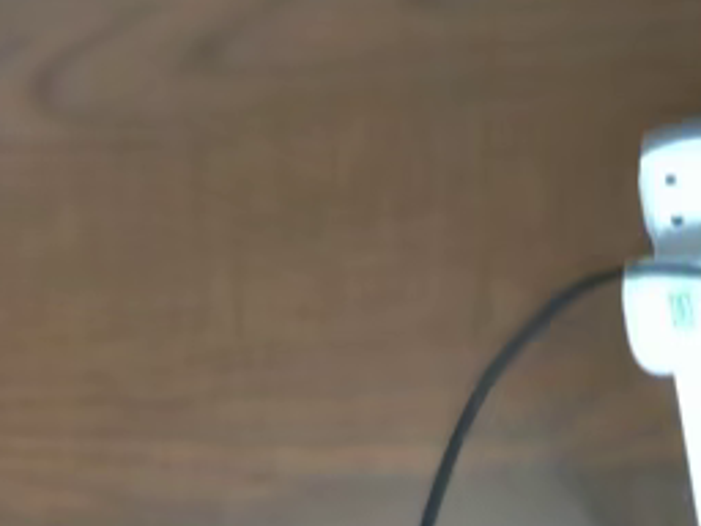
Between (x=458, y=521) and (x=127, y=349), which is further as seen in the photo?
(x=127, y=349)

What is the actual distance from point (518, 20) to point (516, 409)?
204mm

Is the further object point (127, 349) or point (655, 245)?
point (127, 349)

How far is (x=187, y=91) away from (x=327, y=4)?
9.6 centimetres

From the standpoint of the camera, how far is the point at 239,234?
0.508 m

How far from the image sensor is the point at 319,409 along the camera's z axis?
473 mm

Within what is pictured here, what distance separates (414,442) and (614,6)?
24.7 cm

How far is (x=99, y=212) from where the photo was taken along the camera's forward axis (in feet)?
1.787

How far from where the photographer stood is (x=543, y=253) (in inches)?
17.34

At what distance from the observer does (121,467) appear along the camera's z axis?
0.512 meters

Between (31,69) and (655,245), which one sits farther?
(31,69)

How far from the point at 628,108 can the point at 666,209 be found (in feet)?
0.230

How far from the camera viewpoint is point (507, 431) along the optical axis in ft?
1.422

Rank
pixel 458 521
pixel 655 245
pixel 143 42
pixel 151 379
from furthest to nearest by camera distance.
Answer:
pixel 143 42
pixel 151 379
pixel 458 521
pixel 655 245

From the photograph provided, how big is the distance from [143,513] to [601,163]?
307 millimetres

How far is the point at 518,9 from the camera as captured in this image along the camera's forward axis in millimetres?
467

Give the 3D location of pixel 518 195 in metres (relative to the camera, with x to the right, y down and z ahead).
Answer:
(0.087, -0.035, 0.450)

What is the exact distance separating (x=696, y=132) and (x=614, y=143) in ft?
0.148

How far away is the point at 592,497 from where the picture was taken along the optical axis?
16.24 inches

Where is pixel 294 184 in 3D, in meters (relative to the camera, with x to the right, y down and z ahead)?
(-0.029, -0.043, 0.500)

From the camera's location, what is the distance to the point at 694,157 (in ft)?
1.281

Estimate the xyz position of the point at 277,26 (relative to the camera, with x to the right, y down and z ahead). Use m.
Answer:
(-0.039, -0.135, 0.521)

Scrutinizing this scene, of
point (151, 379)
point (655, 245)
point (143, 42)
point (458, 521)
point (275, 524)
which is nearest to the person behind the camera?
point (655, 245)
